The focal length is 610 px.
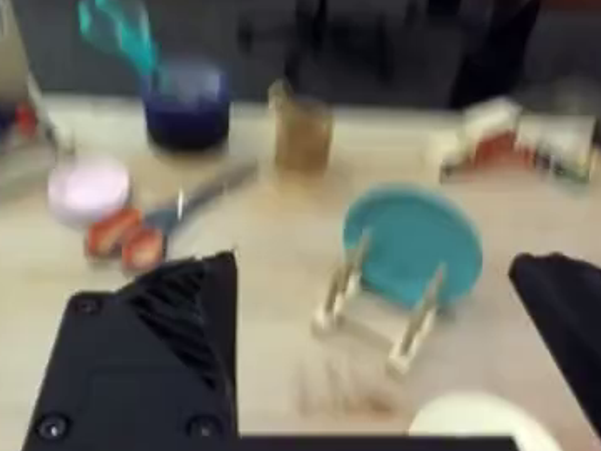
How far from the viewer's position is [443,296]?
506mm

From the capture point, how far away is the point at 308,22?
2673 mm

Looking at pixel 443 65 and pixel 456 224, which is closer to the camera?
pixel 456 224

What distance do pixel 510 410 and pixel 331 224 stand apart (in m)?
0.229

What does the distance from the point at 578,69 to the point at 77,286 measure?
2.654 metres

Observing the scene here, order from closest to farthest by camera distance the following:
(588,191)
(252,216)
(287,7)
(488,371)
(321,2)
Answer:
(488,371) → (252,216) → (588,191) → (321,2) → (287,7)

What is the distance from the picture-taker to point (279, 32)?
2.745 m

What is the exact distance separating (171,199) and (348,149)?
0.708 ft

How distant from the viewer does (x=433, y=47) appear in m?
2.734

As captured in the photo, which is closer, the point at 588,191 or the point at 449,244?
the point at 449,244

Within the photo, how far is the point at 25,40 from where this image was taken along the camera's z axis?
2.483 metres

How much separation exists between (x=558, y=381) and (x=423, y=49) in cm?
239.9

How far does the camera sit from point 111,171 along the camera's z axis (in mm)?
610

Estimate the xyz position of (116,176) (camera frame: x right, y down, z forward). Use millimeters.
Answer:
(-189, -50, 606)

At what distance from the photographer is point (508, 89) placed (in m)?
1.682

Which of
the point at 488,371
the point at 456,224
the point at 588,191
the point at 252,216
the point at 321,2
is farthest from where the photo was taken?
the point at 321,2

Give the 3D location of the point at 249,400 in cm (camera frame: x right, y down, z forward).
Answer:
(-3.9, 13.3, 46.1)

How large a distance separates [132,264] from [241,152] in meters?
0.206

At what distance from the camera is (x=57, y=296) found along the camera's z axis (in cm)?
50.7

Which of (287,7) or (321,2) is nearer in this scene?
(321,2)

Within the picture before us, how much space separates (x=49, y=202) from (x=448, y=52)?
241.1 centimetres

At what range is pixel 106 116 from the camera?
0.701m

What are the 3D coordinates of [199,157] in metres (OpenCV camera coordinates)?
(-0.112, -0.075, 0.665)
